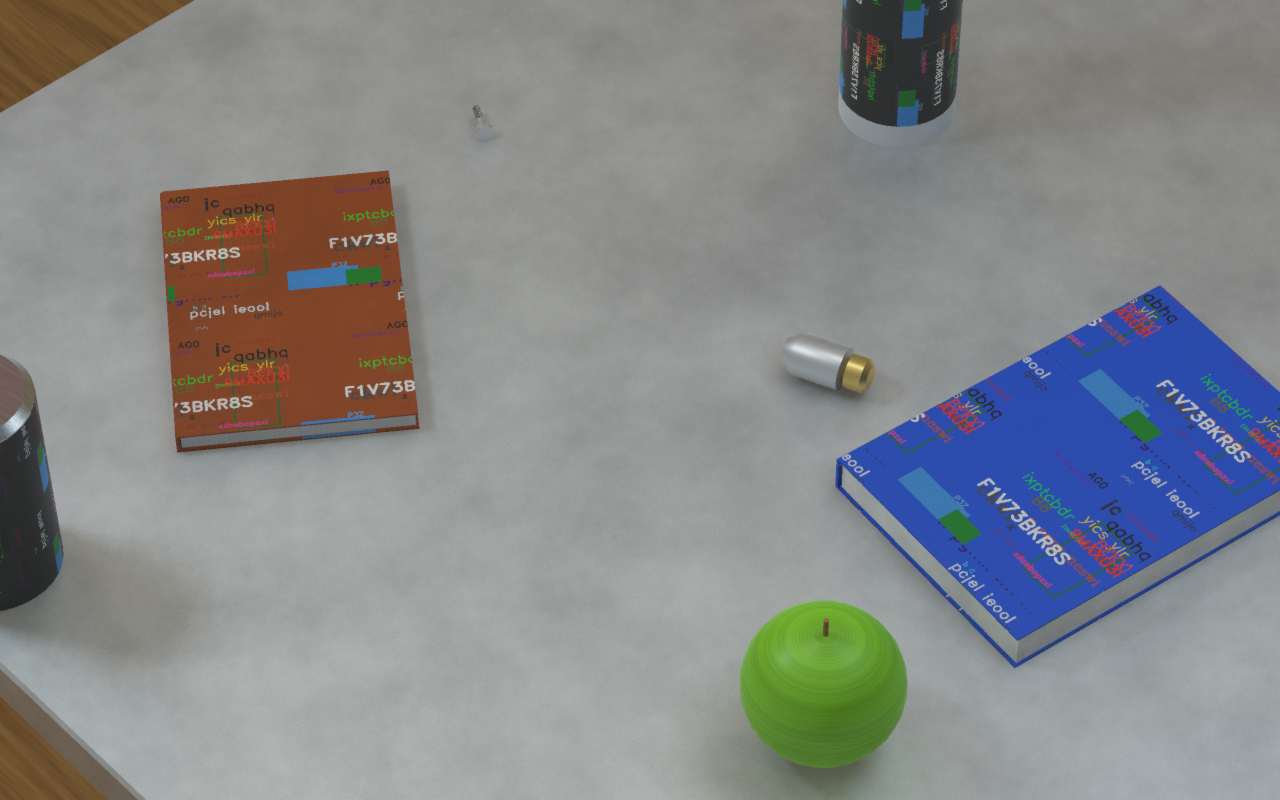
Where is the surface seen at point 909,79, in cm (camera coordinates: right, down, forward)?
(14.1, -16.8, 203.4)

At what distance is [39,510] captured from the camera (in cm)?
182.2

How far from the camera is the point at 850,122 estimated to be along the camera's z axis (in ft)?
6.807

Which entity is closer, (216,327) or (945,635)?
(945,635)

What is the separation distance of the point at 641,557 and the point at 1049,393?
22.1 cm

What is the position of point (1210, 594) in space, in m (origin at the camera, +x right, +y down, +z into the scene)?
(0.273, 0.093, 1.857)

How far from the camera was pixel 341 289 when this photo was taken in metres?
1.984

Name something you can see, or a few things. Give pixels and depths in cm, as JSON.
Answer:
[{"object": "book", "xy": [286, 312], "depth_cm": 197.3}, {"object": "plug", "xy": [827, 362], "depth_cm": 193.5}]

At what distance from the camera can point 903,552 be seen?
1.875 metres

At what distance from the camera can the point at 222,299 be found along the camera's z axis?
198.0cm

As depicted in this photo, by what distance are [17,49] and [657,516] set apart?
139.9 cm

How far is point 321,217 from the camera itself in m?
2.020

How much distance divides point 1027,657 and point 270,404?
1.306ft

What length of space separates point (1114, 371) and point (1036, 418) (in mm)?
52

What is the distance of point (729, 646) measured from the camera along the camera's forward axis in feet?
6.027

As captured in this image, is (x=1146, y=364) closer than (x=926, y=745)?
No

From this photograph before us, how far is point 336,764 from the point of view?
1791 mm
